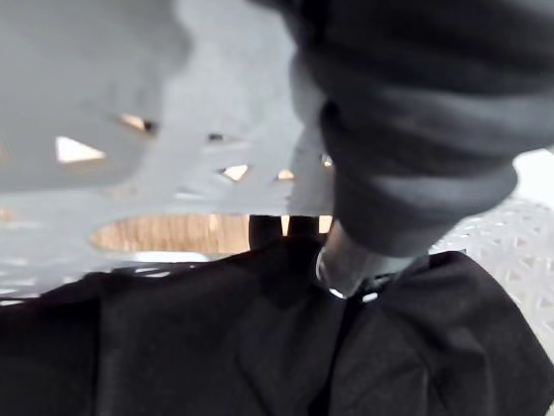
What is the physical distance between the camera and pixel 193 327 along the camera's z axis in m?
0.121

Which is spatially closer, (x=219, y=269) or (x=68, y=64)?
(x=68, y=64)

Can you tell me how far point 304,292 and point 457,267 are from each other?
3.02 inches

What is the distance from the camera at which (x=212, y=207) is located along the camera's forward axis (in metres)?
0.091

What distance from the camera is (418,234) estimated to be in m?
0.069

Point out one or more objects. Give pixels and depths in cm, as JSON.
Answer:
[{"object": "black garment", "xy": [219, 366], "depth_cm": 11.7}]

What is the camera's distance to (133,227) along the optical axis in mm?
122

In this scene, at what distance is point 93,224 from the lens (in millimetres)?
94

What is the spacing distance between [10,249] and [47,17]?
8.4cm

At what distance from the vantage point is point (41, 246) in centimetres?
10.0

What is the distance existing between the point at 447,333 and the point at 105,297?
145mm

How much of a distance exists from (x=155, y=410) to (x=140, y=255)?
58mm

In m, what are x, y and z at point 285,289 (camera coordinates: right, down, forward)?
(0.004, 0.034, 0.125)

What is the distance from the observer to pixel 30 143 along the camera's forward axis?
2.56 inches

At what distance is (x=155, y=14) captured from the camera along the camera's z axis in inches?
1.84

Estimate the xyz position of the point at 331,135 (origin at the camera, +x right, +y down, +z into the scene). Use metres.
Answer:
(0.011, -0.015, 0.062)

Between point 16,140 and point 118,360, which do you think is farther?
point 118,360

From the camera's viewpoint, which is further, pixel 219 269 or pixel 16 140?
pixel 219 269
